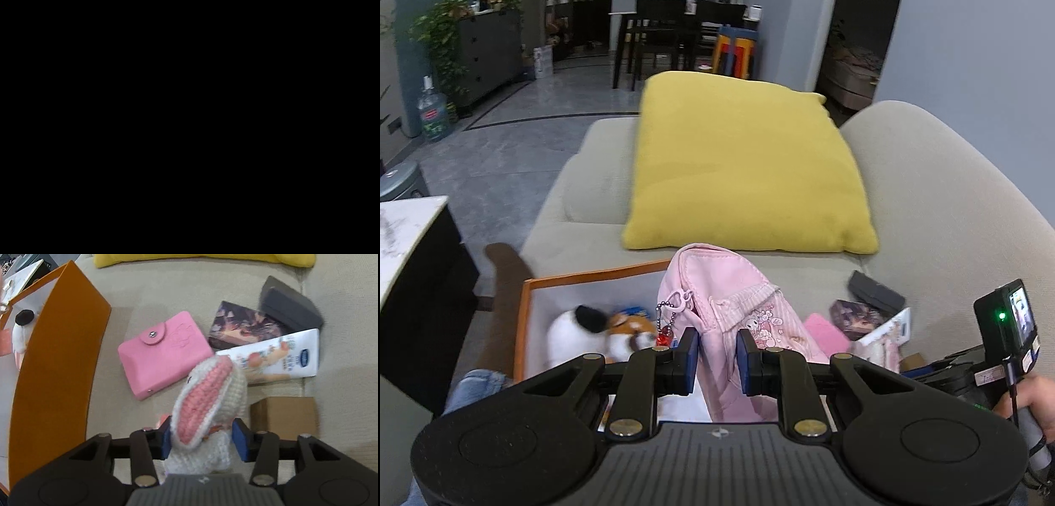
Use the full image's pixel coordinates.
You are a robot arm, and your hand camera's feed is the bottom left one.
What does the pink wallet at (165, 353) measure across?
[1] 6.9 centimetres
[2] 10.3 centimetres
Answer: 2
How far back from the lens is the picture-printed box at (243, 325)?
[1] 37.1 centimetres
[2] 22.9 centimetres
[3] 14.2 centimetres
Answer: 2
Which object, the beige sofa seat at (155, 283) or the dark grey case at (289, 307), has more distance to the camera?
[1] the dark grey case
[2] the beige sofa seat
Answer: 2
